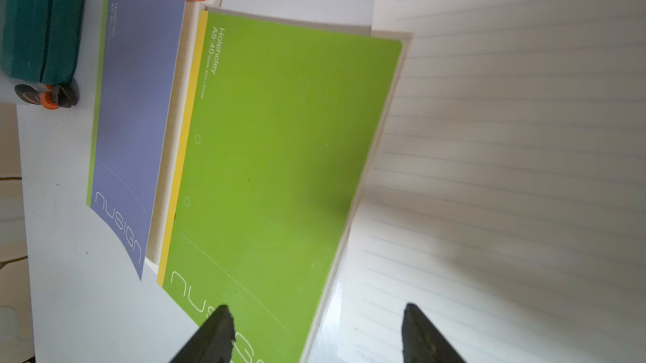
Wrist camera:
Sideways and up-down adjustment to point the claw at the open notebook at pixel x=519, y=146? 3 inches right / 2 inches up
Find: distance between gripper tips and the closed green notebook at pixel x=276, y=146. about 4 inches
